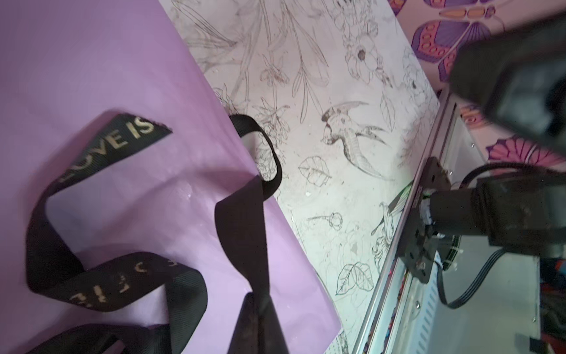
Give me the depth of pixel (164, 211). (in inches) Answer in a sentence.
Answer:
Relative to the camera, pixel (164, 211) sits at a depth of 5.3 inches.
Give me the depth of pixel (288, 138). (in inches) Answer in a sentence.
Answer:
Relative to the camera, pixel (288, 138) sits at a depth of 9.6 inches.
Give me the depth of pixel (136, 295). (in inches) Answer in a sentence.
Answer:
Relative to the camera, pixel (136, 295) sits at a depth of 4.3 inches.
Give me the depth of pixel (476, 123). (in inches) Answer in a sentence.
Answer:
Relative to the camera, pixel (476, 123) sits at a depth of 22.4 inches.
